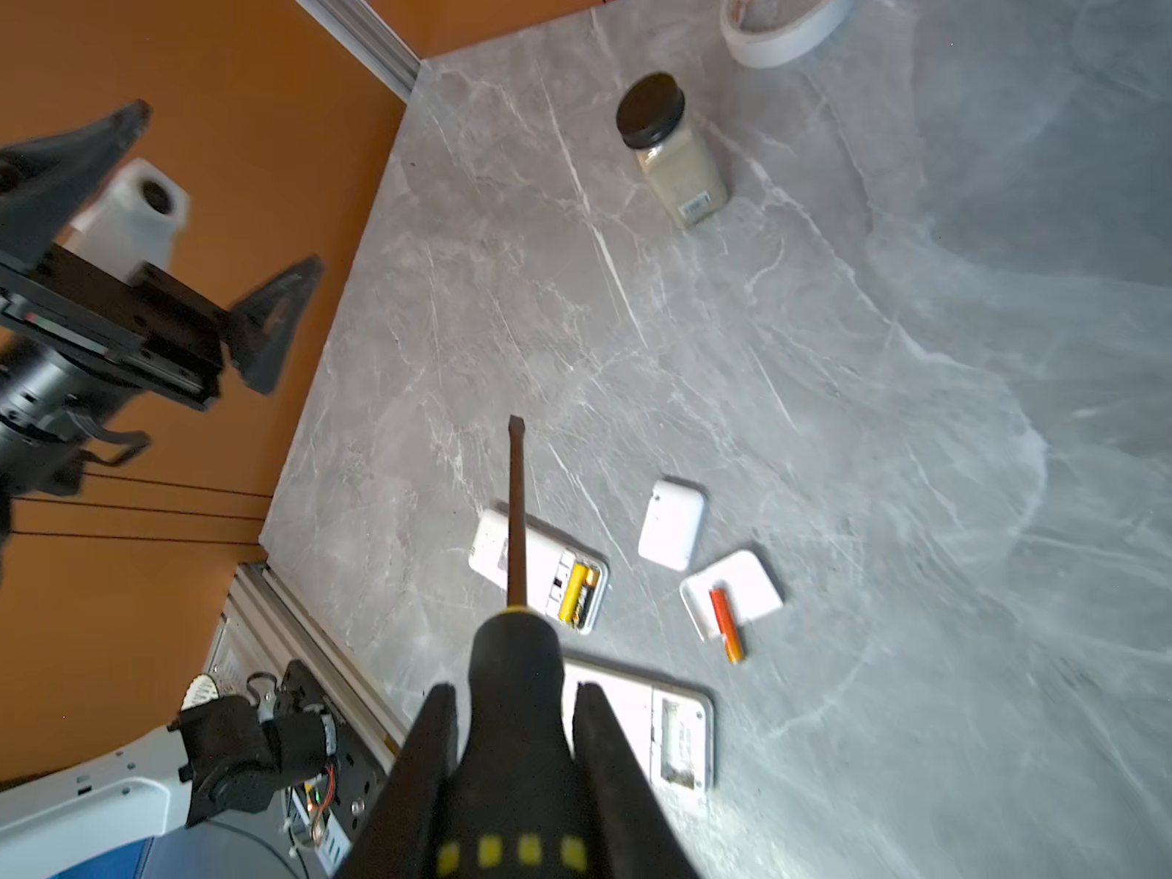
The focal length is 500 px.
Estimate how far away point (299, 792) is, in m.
0.55
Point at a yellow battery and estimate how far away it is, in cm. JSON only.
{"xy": [574, 594], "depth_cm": 38.3}
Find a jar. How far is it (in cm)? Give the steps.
Position in the image: (673, 149)
Edges: (636, 81), (700, 220)
Size in pixels = sqrt((700 - 636)^2 + (220 - 81)^2) = 153 px
True size ≈ 10.7 cm
Depth = focal length * true size / size in pixels = 500 * 10.7 / 153 = 35.0 cm
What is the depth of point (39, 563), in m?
0.58
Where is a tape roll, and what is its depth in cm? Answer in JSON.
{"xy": [779, 30], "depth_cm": 36.3}
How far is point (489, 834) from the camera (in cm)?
6.2
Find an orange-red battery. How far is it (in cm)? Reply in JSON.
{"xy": [724, 621], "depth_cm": 31.7}
